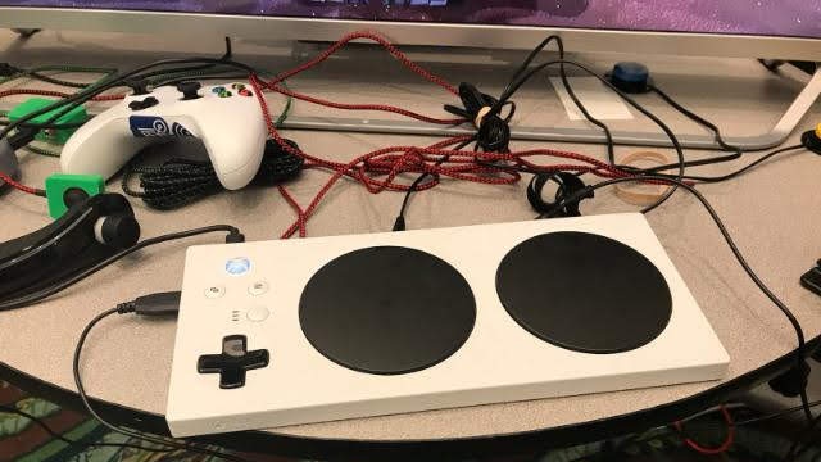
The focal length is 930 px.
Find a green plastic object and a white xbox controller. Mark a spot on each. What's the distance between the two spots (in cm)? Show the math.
Green plastic object: pixel (44, 118), depth: about 70.5 cm
White xbox controller: pixel (168, 121), depth: about 64.9 cm
Gap across the image: about 11.0 cm
Depth gap = 70.5 - 64.9 = 5.6 cm
Total distance = sqrt(gap across the image^2 + depth gap^2) = sqrt(11.0^2 + 5.6^2) = 12.3 cm
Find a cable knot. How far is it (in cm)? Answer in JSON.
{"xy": [485, 118], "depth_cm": 70.2}
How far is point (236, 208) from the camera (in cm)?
64.9
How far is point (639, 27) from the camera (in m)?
0.739
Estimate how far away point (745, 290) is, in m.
0.587
